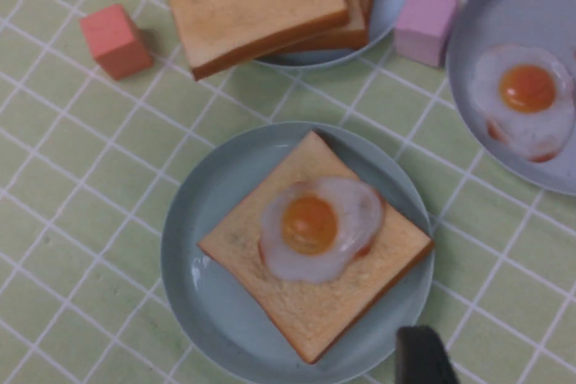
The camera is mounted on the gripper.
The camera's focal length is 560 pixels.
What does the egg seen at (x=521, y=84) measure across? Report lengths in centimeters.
7.4 centimeters
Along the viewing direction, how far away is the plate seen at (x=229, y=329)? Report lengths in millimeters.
393 millimeters
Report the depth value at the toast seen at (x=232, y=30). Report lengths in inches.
15.3 inches
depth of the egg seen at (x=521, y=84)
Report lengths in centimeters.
39.8 centimeters
